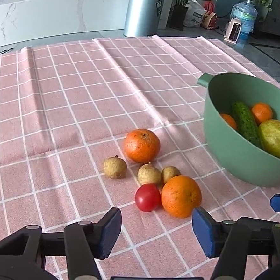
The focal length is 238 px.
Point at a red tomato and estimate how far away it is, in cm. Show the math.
Position in the image: (148, 197)
Opposite edges: (143, 185), (152, 211)
Size in the image = √((152 − 143)² + (211 − 185)²) = 28 px
Actual size ≈ 2.8 cm
Depth = focal length × actual size ÷ size in the image = 238 × 2.8 ÷ 28 = 23.8 cm
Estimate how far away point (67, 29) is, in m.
1.454
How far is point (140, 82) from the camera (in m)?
0.425
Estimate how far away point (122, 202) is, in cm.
25.5
